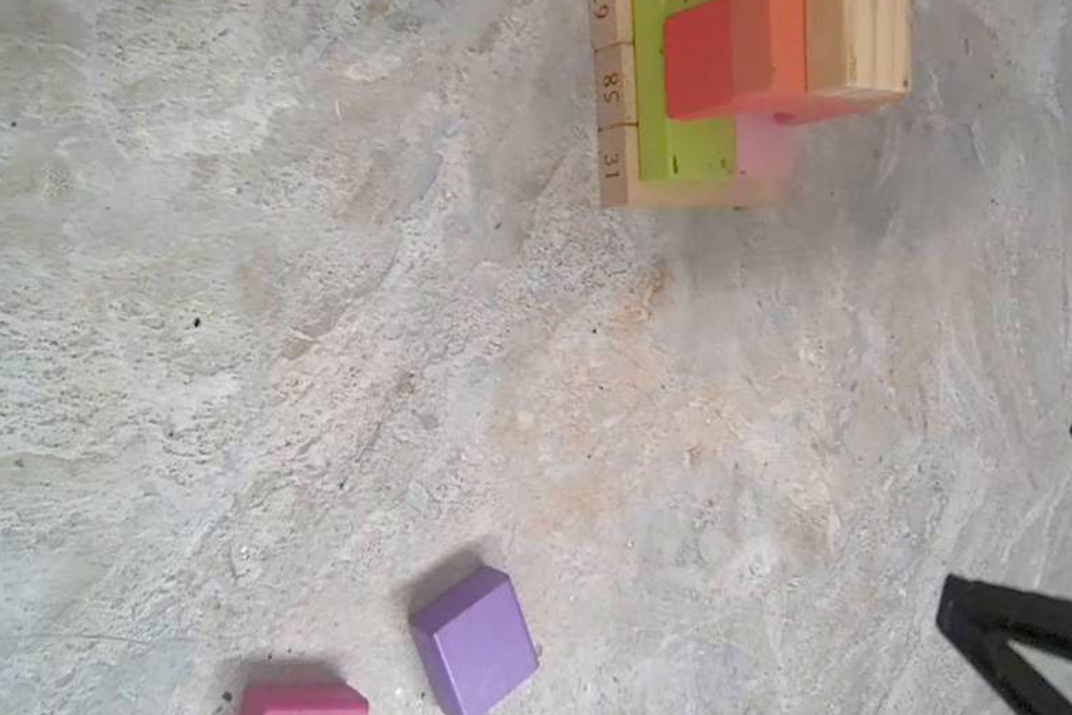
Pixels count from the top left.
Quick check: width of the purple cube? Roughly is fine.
Just about 3 cm.
